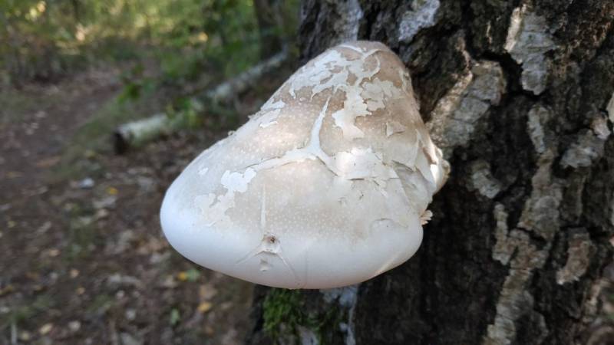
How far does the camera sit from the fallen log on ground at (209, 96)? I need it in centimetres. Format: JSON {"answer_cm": 276.7}
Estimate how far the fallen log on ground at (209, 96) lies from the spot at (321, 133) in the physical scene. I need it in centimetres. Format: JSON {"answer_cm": 201.0}
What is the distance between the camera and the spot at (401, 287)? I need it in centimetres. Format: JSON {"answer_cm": 96.0}
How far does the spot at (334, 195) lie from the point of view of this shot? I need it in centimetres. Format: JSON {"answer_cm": 81.6}
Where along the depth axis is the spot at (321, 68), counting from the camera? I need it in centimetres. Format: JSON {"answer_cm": 89.1}
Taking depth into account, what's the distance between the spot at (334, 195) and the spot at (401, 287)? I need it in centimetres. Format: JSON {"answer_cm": 24.9}
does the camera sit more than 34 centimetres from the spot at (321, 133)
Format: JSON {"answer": true}
